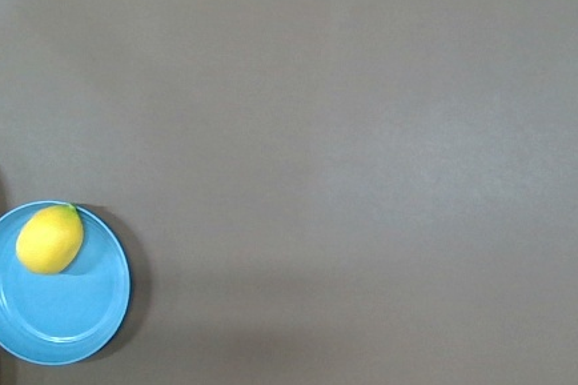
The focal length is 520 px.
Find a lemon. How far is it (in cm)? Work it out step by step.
Location: (51, 236)
Edges: (24, 266), (77, 213)
Size in the image = √((77 − 24)² + (266 − 213)²) = 75 px
Physical size ≈ 8.2 cm
Depth = focal length × physical size ÷ size in the image = 520 × 8.2 ÷ 75 = 56.9 cm
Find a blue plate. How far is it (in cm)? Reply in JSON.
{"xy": [56, 319], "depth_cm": 63.5}
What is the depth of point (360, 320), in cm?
62.4
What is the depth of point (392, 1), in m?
0.611
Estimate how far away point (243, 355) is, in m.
0.635
